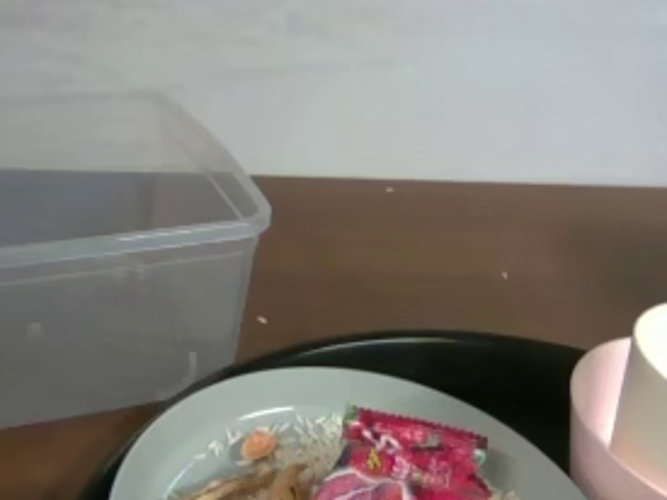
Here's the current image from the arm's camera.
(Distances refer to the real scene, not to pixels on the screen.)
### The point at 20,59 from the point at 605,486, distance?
about 18.3 inches

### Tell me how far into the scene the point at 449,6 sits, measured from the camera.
about 23.7 inches

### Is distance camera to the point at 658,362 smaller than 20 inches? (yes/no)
yes

